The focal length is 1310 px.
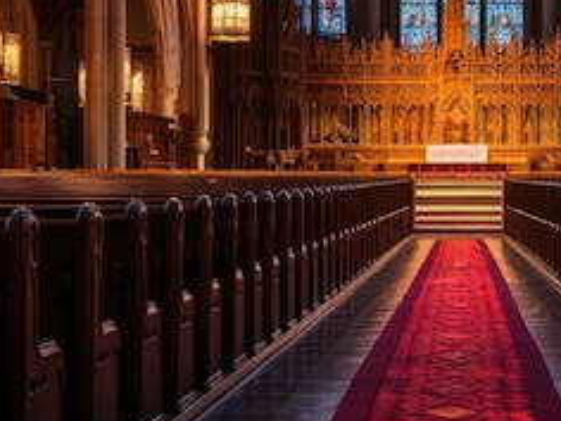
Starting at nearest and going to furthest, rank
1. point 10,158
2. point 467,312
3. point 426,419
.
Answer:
point 426,419 → point 467,312 → point 10,158

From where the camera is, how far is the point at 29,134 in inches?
1026

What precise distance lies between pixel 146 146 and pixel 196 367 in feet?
61.7

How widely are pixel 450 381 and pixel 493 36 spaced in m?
29.7

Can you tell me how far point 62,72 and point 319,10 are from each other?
7.12 meters

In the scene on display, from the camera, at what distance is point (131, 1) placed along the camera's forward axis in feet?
111

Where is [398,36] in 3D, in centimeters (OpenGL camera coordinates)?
(329, 487, -3655)

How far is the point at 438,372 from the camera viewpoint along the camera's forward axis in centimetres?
626

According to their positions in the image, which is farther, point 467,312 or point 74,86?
point 74,86

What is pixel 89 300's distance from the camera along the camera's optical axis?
4.09 metres

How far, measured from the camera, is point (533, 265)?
45.5 ft

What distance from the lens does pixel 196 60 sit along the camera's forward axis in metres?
27.8

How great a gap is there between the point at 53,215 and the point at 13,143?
2137 cm

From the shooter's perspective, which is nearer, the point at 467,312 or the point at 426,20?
the point at 467,312

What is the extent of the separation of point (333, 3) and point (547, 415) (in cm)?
3220

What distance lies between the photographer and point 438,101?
101ft

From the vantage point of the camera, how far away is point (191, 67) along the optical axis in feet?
91.4

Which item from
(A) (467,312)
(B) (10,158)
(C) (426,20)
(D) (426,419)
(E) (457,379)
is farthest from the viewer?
(C) (426,20)

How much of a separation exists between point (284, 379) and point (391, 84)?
25295 millimetres

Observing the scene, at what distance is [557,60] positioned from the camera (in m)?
30.6

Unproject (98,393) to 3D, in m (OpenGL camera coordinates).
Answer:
(-0.58, -0.59, -4.29)

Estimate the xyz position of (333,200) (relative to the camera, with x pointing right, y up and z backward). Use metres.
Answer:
(0.43, 0.08, -10.48)

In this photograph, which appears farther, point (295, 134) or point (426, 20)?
point (426, 20)
